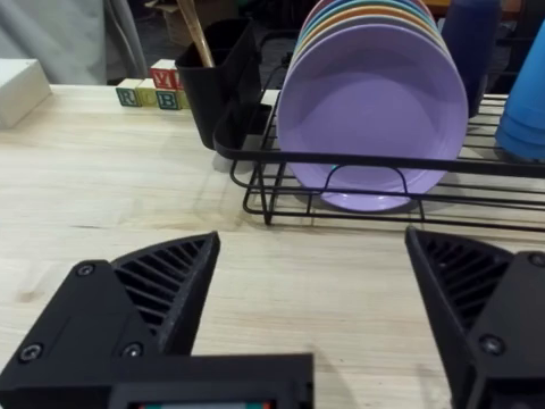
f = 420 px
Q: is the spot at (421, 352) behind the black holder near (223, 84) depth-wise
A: No
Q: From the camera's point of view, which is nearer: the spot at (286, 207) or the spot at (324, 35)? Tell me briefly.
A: The spot at (324, 35), I think.
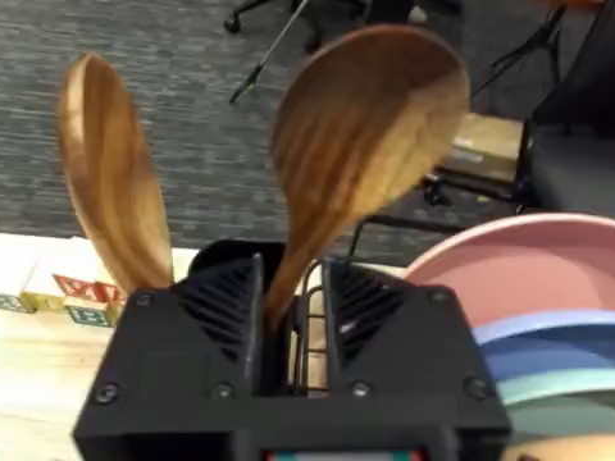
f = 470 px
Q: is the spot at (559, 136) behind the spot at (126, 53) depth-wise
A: No
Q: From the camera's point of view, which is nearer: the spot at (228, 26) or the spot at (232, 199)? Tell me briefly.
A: The spot at (232, 199), I think.
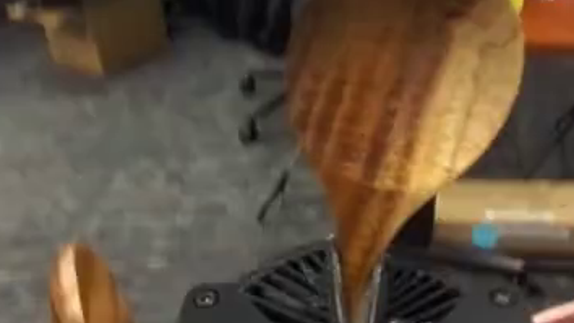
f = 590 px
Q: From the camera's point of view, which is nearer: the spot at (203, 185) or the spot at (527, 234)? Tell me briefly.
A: The spot at (527, 234), I think.
